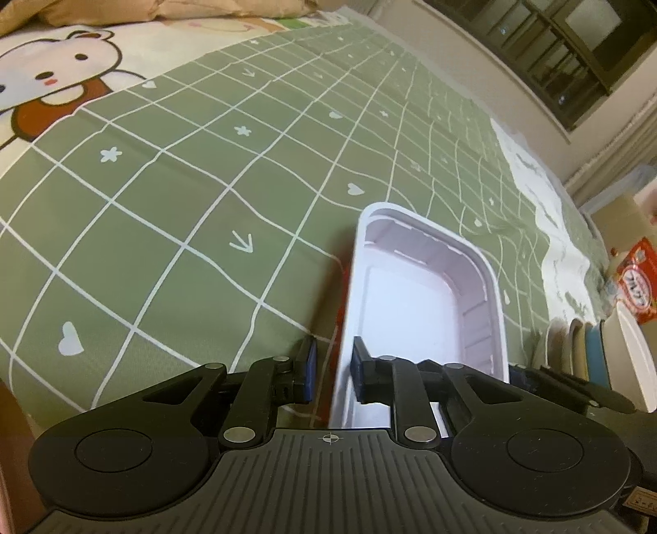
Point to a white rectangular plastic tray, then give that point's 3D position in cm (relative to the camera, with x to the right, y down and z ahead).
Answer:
(410, 304), at (5.4, 2.0, 19.5)

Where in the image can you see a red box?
(636, 279)

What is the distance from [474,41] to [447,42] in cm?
19.0

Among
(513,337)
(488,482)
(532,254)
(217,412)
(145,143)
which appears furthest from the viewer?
(532,254)

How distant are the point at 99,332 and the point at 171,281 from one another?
0.043 m

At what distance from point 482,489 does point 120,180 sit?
19.5cm

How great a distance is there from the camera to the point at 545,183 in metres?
0.741

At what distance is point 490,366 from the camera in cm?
16.9

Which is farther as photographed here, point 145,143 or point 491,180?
point 491,180

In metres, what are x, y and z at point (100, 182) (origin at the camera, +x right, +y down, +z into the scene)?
(-0.125, -0.050, 0.129)

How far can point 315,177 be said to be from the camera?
0.220 metres

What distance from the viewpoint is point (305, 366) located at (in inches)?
4.07

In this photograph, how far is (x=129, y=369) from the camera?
0.341 feet

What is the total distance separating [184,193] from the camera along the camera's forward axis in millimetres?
155

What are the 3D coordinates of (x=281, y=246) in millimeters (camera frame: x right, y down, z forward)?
(-27, -15, 173)

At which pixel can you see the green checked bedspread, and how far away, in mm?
(172, 222), 144 mm

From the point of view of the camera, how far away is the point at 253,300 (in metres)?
0.148

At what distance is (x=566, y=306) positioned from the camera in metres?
0.387

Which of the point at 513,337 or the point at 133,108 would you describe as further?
the point at 513,337

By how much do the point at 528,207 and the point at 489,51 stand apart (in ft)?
5.922
